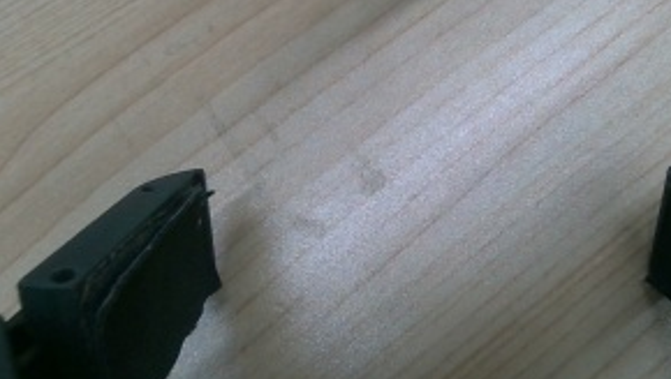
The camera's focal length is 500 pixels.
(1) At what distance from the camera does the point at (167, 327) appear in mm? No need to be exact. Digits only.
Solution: 80
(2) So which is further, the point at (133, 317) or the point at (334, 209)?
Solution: point at (334, 209)
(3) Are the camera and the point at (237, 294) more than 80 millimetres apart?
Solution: Yep
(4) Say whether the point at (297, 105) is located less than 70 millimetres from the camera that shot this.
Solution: Nope
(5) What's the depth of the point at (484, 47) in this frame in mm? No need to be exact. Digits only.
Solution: 112
